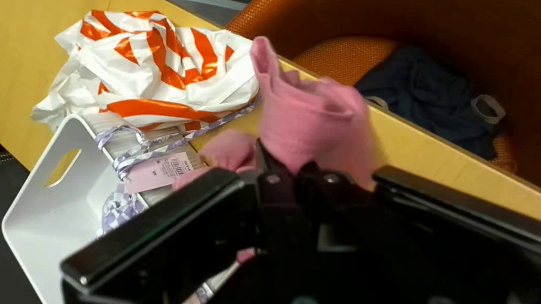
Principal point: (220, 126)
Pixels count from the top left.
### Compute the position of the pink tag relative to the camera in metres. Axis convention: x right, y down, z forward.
-0.075, 0.057, 0.446

